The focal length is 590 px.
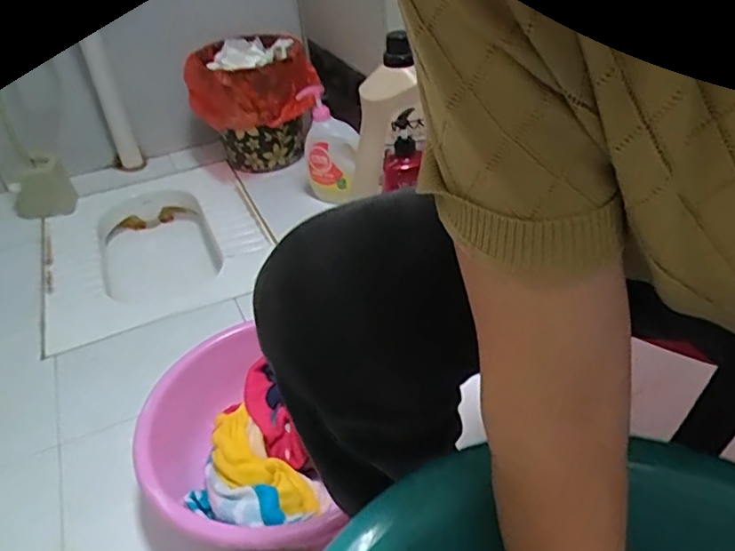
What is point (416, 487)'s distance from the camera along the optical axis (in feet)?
1.099

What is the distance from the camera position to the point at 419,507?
1.085 feet

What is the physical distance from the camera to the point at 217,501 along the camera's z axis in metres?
0.657

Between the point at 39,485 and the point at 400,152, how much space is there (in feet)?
2.369

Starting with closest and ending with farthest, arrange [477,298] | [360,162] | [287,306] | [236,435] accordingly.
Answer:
[477,298]
[287,306]
[236,435]
[360,162]

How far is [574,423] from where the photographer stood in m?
0.271

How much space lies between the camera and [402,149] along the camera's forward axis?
951 millimetres

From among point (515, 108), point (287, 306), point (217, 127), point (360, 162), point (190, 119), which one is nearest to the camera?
point (515, 108)

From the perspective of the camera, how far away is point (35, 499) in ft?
2.687

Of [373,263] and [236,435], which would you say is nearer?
[373,263]

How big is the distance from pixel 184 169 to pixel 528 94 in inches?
54.26

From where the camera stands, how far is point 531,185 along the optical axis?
8.66 inches

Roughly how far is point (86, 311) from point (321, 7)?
34.75 inches

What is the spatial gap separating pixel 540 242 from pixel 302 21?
135.6 centimetres

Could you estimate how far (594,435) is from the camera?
0.278 metres

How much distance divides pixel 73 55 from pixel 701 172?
1300 millimetres

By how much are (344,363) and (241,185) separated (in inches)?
41.18

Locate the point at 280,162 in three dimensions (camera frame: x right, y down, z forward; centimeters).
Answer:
(-20.7, -27.0, 141.0)

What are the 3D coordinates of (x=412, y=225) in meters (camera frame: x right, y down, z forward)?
(0.028, -0.031, 0.371)

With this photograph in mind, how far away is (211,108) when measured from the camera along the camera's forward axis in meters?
1.248

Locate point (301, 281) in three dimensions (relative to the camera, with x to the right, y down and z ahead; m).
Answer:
(-0.038, 0.003, 0.345)

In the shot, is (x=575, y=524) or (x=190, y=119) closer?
(x=575, y=524)

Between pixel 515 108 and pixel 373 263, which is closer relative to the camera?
pixel 515 108
